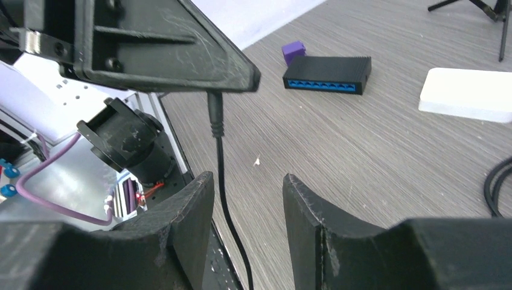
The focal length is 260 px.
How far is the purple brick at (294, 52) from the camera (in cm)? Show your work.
Actual size ≈ 4.3 cm
Edge pixels: (284, 56), (305, 48)
Apparent size = √((305 − 284)² + (56 − 48)²) = 22 px
Depth = focal length × actual size / apparent size = 260 × 4.3 / 22 = 50.8 cm
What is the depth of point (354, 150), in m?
0.366
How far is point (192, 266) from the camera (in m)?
0.095
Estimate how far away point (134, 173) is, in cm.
40.5
